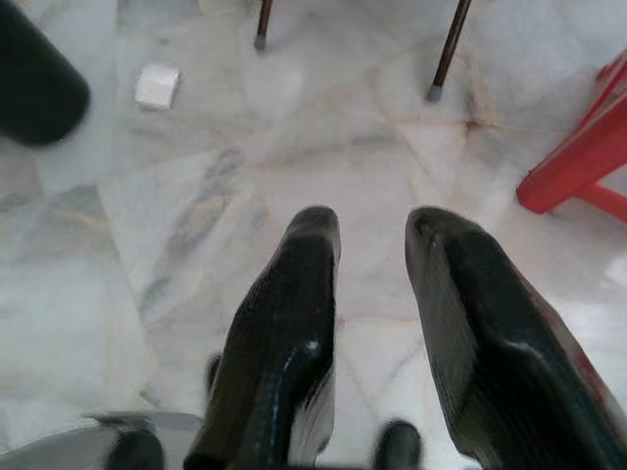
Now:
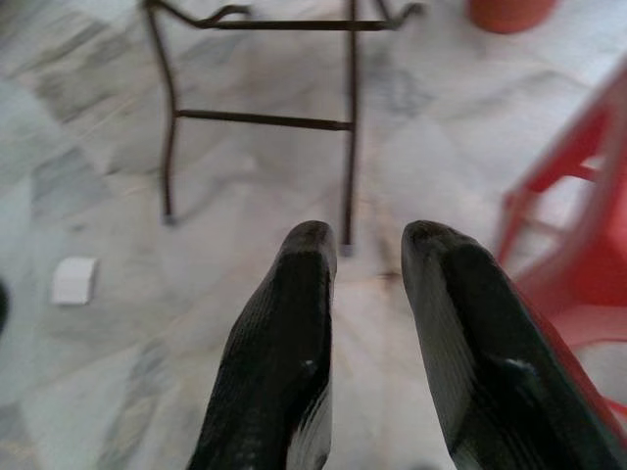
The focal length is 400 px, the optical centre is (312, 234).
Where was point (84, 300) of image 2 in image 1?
[166, 105]
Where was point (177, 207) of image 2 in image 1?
[267, 34]
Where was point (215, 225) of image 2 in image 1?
[304, 56]
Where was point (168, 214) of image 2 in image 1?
[261, 39]
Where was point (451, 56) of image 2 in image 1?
out of view
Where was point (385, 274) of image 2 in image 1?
[466, 122]
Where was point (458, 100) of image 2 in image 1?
out of view
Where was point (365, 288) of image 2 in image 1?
[445, 131]
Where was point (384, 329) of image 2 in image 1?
[457, 168]
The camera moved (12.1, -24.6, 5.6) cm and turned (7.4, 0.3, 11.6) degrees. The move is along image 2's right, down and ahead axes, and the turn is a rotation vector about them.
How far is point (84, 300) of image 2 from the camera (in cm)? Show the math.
Same point in image 1: (166, 105)
Lens distortion: small
Corrected for the turn = (166, 105) rotated by (-7.4, -0.3, -11.6) degrees = (150, 190)
Shift in y = 190 − 300 = -110 px
Pixels from centre = 190 − 234 = -44 px
Depth = (focal length × move down − pixels from centre × move ahead) / shift = (400 × (-24.6) − (-44) × 5.6) / (-110) = (-9840 − (-246.4)) / (-110) = -9593.6 / (-110) = 87.2 cm
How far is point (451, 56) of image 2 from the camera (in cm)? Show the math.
Same point in image 1: out of view, so can't triangulate
Depth by eye ≈ 86.4 cm
